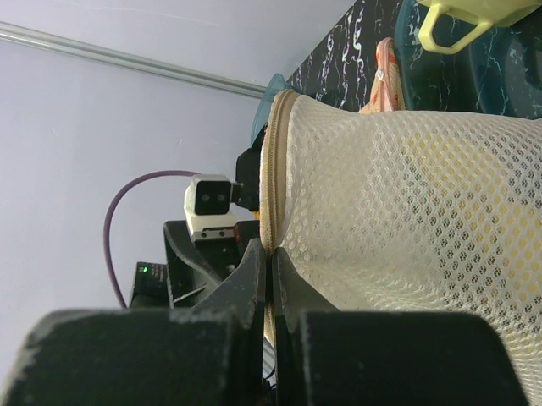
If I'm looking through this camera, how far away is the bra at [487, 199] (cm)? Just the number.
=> 14.9
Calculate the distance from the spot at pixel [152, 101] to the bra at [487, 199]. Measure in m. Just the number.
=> 0.905
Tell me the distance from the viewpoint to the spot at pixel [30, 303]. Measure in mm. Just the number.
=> 754
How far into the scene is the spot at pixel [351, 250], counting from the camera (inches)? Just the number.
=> 5.9
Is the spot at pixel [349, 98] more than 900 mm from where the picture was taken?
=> No.
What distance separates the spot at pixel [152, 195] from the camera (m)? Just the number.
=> 0.875
